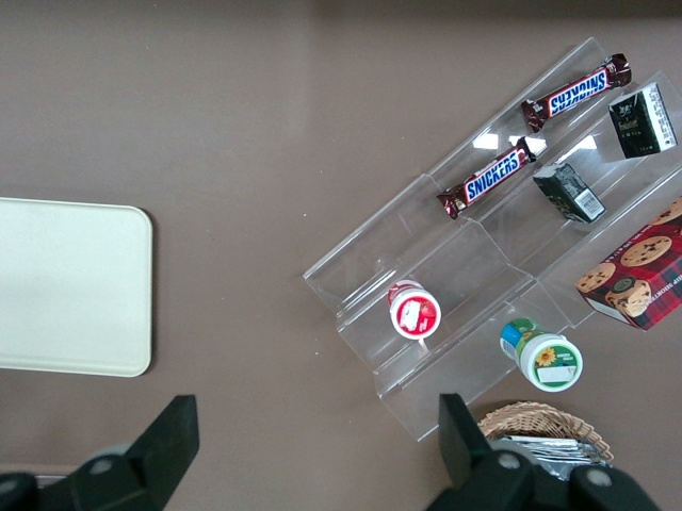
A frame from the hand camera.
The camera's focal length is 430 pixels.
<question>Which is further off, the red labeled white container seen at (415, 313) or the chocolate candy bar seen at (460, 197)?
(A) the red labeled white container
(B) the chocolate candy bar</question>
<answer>(B)</answer>
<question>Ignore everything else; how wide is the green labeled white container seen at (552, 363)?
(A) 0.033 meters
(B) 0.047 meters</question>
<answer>(B)</answer>
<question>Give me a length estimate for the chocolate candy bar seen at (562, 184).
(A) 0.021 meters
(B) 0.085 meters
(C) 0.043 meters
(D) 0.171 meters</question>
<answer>(B)</answer>
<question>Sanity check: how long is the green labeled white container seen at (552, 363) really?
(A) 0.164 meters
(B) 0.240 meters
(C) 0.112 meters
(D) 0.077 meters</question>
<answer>(D)</answer>
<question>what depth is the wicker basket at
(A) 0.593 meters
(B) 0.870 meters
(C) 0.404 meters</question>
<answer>(A)</answer>
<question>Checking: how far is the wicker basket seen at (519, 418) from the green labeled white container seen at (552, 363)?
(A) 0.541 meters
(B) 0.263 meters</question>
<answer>(B)</answer>
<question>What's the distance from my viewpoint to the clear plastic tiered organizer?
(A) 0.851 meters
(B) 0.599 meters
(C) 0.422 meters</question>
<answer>(B)</answer>
